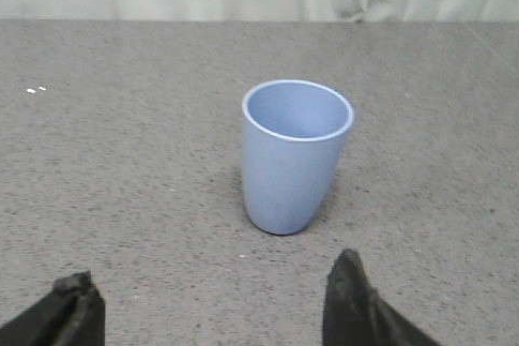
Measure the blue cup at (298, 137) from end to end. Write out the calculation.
True span ≈ 11.8 cm
Edge pixels: (298, 80), (298, 230)
Apparent span = 230 - 80 = 150 px
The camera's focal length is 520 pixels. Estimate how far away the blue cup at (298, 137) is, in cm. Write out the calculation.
Distance from the camera = focal length × true span / apparent span = 520 × 11.8 / 150 = 40.9 cm
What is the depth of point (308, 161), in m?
0.356
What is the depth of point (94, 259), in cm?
39.8
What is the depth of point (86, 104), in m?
0.556
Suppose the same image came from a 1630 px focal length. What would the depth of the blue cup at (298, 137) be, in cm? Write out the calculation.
Distance from the camera = focal length × true span / apparent span = 1630 × 11.8 / 150 = 128.2 cm
